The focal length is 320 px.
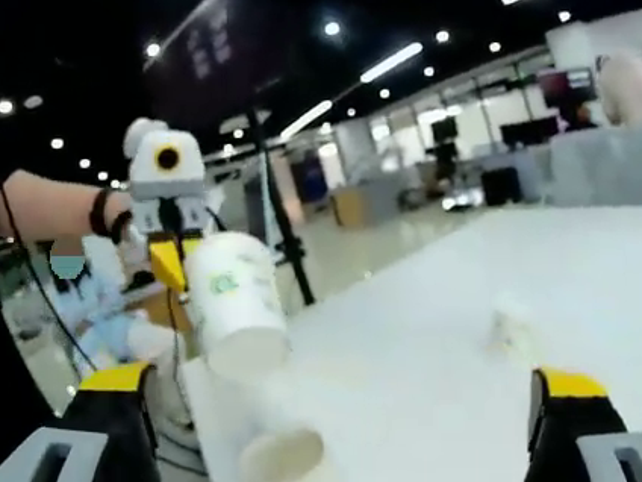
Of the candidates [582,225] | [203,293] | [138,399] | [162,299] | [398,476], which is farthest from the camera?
[162,299]

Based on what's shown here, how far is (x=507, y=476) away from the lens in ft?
0.661

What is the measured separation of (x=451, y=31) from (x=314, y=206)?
11.925 ft

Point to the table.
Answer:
(627, 316)

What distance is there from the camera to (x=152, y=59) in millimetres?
830

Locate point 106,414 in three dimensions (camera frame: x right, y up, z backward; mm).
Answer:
(-61, -49, -66)

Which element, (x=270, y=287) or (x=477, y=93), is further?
(x=477, y=93)

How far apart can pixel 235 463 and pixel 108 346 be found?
4.397 ft

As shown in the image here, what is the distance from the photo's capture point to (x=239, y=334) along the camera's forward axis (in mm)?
175

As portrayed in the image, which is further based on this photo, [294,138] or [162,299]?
[294,138]

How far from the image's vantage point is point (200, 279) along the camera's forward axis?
200 mm

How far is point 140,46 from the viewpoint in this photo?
2.341 meters

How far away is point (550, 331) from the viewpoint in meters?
0.377

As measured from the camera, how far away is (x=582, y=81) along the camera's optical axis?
74.73 inches

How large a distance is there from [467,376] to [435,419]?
85 mm

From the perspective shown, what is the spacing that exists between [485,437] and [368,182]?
501.2 centimetres

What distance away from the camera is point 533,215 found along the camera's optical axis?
0.927 meters

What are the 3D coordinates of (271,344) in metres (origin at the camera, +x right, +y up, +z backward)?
(-0.030, -0.062, -0.185)
